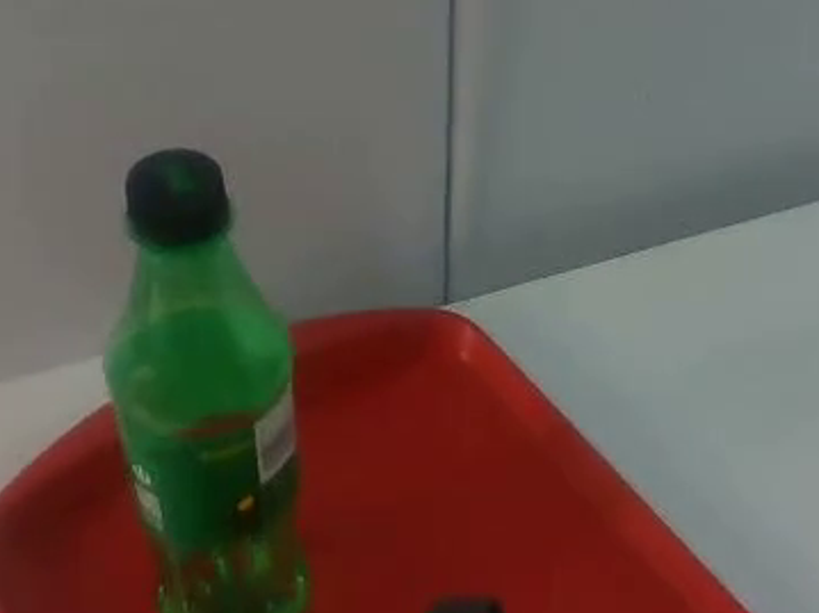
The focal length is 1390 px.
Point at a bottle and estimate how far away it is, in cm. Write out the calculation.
Position in the image: (199, 356)
Edge pixels: (117, 412), (292, 401)
Size in pixels = √((292 - 117)² + (412 - 401)²) = 175 px
Physical size ≈ 5.7 cm
Distance = focal length × physical size / size in pixels = 1390 × 5.7 / 175 = 45.3 cm
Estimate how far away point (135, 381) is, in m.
0.45
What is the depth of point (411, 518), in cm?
62.8
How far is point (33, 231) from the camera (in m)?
0.62
